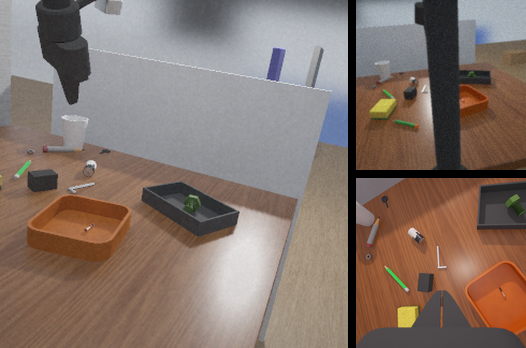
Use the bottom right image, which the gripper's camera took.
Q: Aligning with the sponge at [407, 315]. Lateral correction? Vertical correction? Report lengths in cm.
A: 10.0 left, 16.1 down
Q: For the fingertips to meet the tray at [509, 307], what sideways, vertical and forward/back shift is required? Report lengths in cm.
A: 17.2 right, 11.4 down, 12.9 forward
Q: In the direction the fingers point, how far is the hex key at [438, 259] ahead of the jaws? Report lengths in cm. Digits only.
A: 21.9
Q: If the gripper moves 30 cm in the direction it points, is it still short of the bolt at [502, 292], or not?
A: no
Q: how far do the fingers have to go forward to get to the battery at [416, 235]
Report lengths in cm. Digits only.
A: 24.3
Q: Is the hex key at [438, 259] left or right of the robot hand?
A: left
